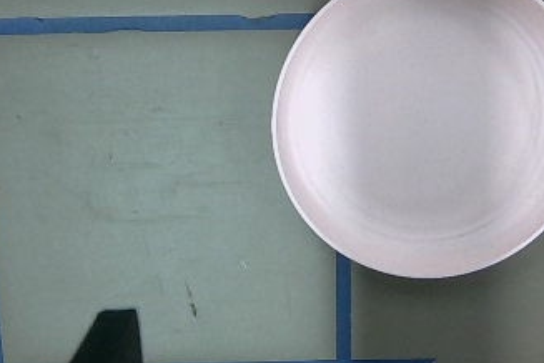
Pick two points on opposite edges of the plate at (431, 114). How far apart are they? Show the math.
Real span ≈ 19.3 cm
Opposite edges: (323, 10), (543, 230)
Span in pixels = √((543 − 323)² + (230 − 10)²) = 311 px
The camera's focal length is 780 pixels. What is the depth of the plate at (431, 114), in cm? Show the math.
Depth = focal length × real span / span in pixels = 780 × 19.3 / 311 = 48.4 cm
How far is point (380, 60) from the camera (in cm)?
48.4
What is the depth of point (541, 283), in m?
0.52
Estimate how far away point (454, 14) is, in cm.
47.7
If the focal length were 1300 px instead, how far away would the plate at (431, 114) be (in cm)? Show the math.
Depth = focal length × real span / span in pixels = 1300 × 19.3 / 311 = 80.7 cm
